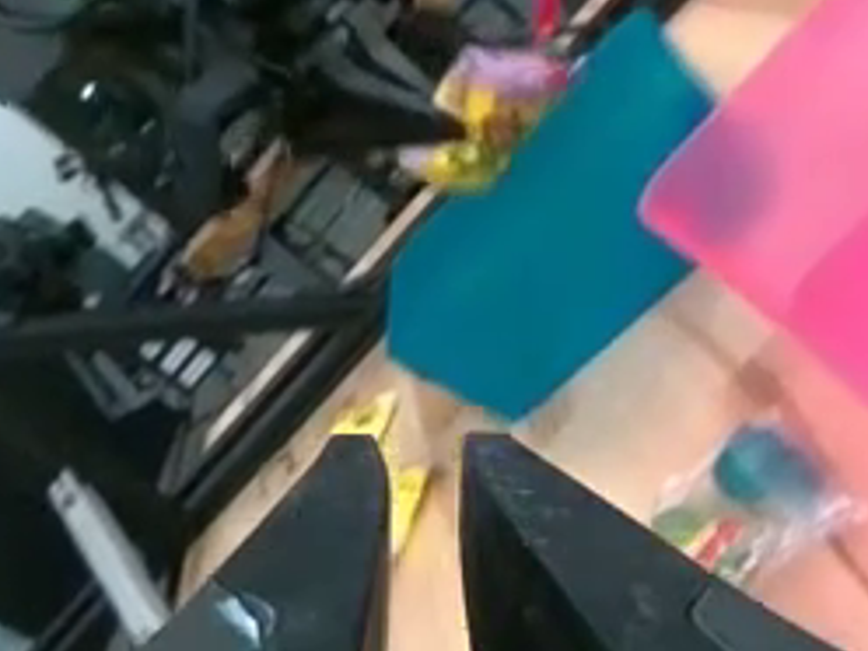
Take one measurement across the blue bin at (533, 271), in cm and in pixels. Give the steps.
True size ≈ 17.5 cm
Edge pixels: (424, 380), (706, 93)
Apparent size = √((706 - 424)² + (380 - 93)²) = 402 px
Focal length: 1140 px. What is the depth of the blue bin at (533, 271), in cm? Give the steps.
Distance = focal length × true size / apparent size = 1140 × 17.5 / 402 = 49.6 cm
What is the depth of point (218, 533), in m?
0.796
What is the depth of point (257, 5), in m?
0.505
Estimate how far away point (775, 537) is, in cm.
34.4
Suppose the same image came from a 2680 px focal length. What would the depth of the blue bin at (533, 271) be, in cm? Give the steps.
Distance = focal length × true size / apparent size = 2680 × 17.5 / 402 = 116.7 cm
